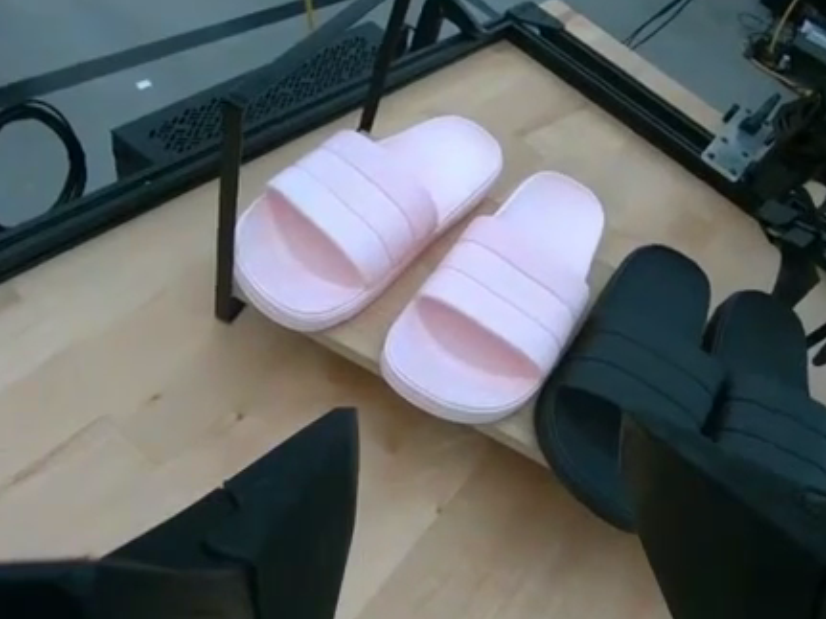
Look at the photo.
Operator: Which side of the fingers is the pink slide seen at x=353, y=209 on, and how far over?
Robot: 6.5 centimeters to the left
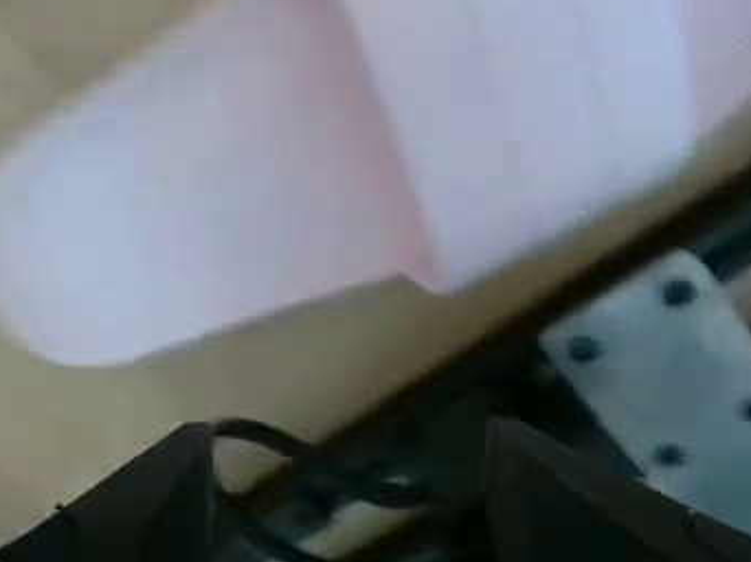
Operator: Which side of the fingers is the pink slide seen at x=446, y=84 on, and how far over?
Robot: 2.7 centimeters to the right
